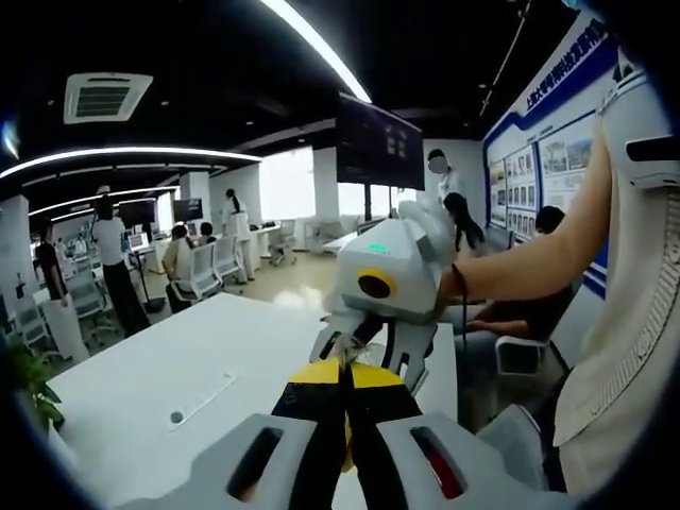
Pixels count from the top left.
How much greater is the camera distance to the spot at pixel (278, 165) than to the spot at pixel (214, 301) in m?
Taking the spot at pixel (214, 301) as the reference, the spot at pixel (278, 165) is farther away by 4.23 meters.
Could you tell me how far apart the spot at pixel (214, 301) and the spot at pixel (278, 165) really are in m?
From the spot at pixel (214, 301) to the spot at pixel (278, 165) it is 5.03 meters.
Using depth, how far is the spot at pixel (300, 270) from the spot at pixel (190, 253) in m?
Measured in 3D, the distance from the spot at pixel (300, 270) to the spot at pixel (190, 253) is 2.34 meters.
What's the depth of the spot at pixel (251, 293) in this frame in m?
Measured from the camera, the spot at pixel (251, 293) is 3.09 meters away.
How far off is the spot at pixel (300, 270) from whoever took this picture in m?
The spot at pixel (300, 270) appears at a camera distance of 4.18 meters.
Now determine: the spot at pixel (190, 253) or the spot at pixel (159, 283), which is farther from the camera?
Comparing the spot at pixel (190, 253) with the spot at pixel (159, 283), the object at greater depth is the spot at pixel (159, 283).
